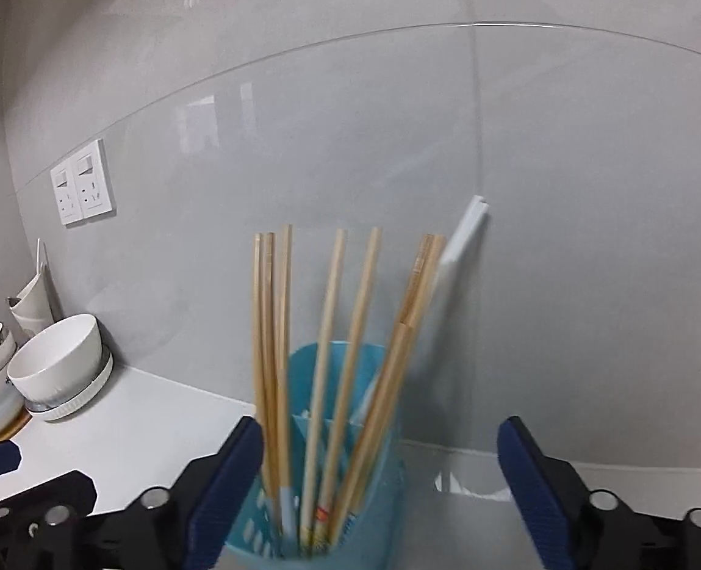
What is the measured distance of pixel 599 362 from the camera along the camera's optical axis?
0.735 ft

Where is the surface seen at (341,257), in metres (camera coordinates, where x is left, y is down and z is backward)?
(0.007, -0.020, -0.267)

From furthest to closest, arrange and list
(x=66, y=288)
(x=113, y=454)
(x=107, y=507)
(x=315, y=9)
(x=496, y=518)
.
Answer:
(x=66, y=288) → (x=113, y=454) → (x=107, y=507) → (x=496, y=518) → (x=315, y=9)

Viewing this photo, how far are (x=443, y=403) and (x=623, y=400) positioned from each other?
152 mm

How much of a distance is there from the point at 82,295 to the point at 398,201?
535 millimetres

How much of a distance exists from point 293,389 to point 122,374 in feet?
1.341

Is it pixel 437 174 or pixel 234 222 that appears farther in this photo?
pixel 234 222

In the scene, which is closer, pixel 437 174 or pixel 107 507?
pixel 437 174

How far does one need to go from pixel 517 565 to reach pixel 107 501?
39.0 centimetres

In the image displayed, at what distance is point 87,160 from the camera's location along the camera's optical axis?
34.8cm

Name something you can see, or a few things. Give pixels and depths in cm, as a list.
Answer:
- blue holder (335, 563): 12.6 cm

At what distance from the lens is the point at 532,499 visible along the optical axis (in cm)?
7.4

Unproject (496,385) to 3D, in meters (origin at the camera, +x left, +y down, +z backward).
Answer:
(-0.113, 0.076, -0.268)

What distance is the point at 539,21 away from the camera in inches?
6.19

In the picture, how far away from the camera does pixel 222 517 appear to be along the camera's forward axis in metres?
0.075

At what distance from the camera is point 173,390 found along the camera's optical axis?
0.450 m

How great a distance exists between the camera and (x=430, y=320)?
0.884 feet

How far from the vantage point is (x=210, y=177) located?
29.7 cm
